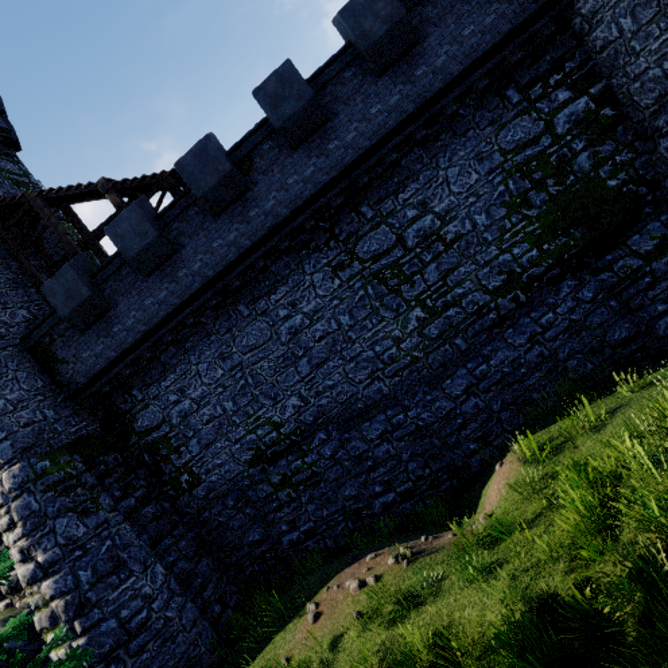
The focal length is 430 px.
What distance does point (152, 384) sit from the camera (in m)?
14.9

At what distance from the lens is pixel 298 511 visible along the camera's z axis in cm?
1426

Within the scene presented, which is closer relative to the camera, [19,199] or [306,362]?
[306,362]

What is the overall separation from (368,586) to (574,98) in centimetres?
1367

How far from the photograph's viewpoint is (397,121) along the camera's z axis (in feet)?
40.6

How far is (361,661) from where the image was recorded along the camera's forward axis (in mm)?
6967

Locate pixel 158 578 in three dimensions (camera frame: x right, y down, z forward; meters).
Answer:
(-4.97, 6.91, 11.70)

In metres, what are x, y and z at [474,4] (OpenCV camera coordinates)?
(3.67, -8.58, 11.87)

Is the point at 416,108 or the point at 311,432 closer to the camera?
the point at 416,108

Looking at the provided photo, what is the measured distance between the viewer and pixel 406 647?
6.45m

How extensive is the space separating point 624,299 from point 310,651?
12.1 m

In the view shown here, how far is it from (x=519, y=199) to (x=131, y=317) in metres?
12.5

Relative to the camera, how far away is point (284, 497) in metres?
14.3

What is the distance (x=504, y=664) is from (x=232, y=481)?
37.2 feet

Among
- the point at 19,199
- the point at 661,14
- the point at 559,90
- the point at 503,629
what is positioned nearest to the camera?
the point at 503,629

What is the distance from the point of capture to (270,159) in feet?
42.5

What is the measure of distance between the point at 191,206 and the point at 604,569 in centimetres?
1316

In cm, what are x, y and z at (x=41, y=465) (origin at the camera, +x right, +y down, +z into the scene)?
(-838, 377, 1197)

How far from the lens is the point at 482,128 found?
1269 cm

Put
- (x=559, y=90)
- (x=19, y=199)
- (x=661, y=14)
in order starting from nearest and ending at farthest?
(x=661, y=14)
(x=559, y=90)
(x=19, y=199)

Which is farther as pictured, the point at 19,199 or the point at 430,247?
the point at 19,199

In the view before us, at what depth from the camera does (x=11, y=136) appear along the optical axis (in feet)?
68.0

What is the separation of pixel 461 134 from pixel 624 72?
4132 mm
